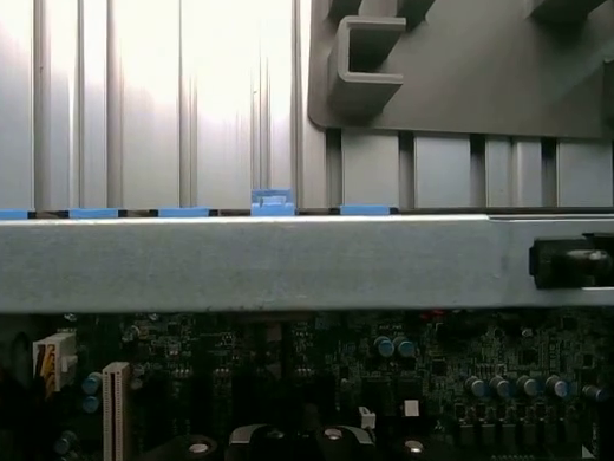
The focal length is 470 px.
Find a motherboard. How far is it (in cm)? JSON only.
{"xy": [509, 384], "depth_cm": 23.2}
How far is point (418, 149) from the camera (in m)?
0.251
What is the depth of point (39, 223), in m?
0.083
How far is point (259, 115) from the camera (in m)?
0.251
